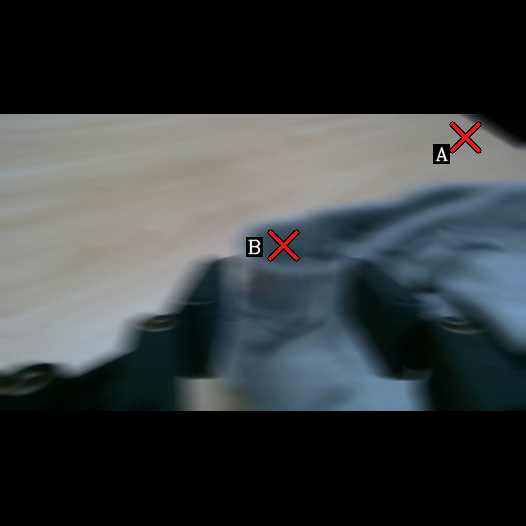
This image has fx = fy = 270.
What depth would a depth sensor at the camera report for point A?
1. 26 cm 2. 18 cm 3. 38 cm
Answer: 3. 38 cm
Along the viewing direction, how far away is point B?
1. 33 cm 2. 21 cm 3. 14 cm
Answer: 2. 21 cm
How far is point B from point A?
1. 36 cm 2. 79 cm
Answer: 1. 36 cm
